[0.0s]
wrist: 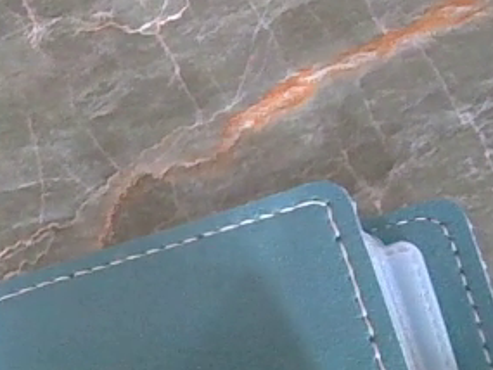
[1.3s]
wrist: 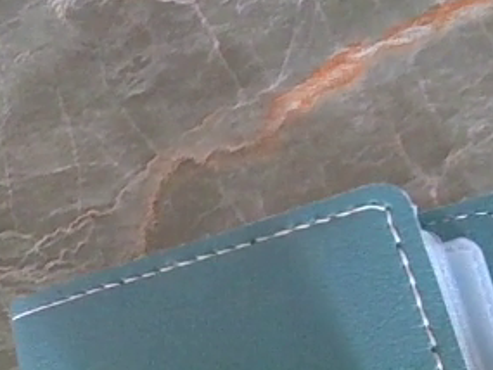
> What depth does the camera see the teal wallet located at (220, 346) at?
9.7 centimetres.
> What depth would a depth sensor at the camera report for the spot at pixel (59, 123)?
12.9 centimetres.
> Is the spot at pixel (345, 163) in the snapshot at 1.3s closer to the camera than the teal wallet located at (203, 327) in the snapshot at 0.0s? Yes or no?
No.
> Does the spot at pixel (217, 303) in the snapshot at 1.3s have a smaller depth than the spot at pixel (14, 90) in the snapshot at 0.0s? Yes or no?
Yes.
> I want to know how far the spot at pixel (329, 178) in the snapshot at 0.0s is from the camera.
11.8 centimetres.
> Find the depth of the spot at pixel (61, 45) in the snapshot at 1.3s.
13.2 centimetres.
